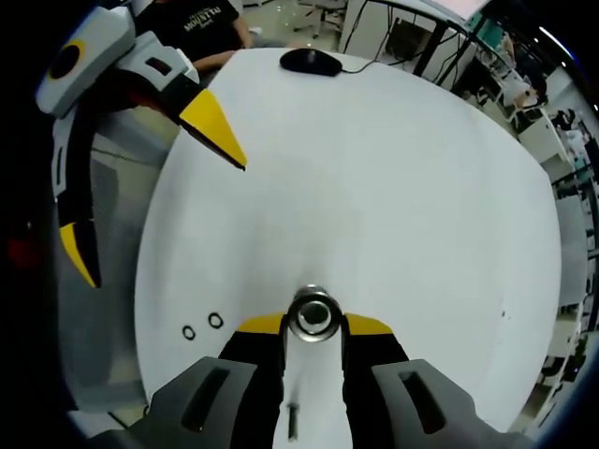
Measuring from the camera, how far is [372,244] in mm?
210

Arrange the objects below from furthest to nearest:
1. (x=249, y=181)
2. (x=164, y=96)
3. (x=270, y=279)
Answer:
(x=249, y=181)
(x=270, y=279)
(x=164, y=96)

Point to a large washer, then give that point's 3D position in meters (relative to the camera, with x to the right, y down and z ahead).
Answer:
[314, 319], at (0.005, 0.062, 0.127)

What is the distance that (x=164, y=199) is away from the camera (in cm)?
21.1

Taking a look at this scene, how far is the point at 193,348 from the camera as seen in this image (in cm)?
17.5

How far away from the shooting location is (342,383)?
0.572ft

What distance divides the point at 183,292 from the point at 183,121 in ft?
0.614

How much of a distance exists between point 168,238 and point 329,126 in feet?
0.824

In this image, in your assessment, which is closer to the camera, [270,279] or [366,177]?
[270,279]

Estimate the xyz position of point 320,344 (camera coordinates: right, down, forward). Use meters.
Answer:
(0.015, 0.122, 0.185)

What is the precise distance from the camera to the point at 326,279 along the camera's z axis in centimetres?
20.0

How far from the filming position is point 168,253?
19.7cm

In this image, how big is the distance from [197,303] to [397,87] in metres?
0.461

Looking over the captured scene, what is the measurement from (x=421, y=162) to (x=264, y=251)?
240 mm

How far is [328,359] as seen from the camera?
18.1cm

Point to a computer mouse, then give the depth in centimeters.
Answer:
(314, 61), 24.6 centimeters

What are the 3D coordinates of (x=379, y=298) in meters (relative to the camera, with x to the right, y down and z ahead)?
(0.079, 0.076, 0.197)

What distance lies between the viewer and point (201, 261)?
7.78 inches

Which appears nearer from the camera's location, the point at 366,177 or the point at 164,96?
the point at 164,96
